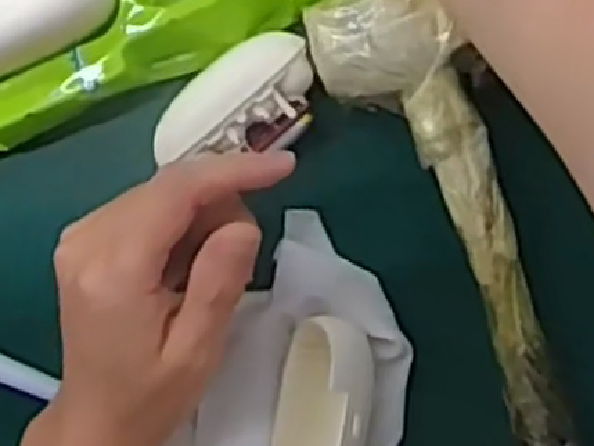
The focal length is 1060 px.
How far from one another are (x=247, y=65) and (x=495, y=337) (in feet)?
0.430

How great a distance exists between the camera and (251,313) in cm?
39.4

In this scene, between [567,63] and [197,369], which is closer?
[567,63]

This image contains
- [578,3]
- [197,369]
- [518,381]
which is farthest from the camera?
[518,381]

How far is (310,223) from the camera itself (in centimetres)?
39.6

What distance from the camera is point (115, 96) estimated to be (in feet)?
1.278

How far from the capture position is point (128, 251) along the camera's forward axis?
32.5cm

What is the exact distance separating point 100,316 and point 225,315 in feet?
0.130

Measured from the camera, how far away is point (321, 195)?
396 mm

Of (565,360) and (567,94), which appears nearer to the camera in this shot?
(567,94)

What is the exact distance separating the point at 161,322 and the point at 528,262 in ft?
0.439

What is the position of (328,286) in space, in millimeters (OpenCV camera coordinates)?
(12, 23, 388)

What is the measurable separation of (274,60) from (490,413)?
0.150m

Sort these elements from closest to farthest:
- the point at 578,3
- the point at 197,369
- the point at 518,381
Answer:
the point at 578,3
the point at 197,369
the point at 518,381

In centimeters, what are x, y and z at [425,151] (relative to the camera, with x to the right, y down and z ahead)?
(4.6, -2.5, 37.6)

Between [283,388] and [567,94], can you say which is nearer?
[567,94]

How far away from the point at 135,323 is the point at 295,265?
78mm

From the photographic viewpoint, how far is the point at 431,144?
1.225ft

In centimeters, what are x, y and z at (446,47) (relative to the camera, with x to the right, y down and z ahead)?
(5.0, -5.9, 35.7)

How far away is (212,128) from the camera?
14.80 inches

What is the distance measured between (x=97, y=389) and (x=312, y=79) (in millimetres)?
131

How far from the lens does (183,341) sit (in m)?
0.337

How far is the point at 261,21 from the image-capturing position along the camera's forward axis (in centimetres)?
38.8
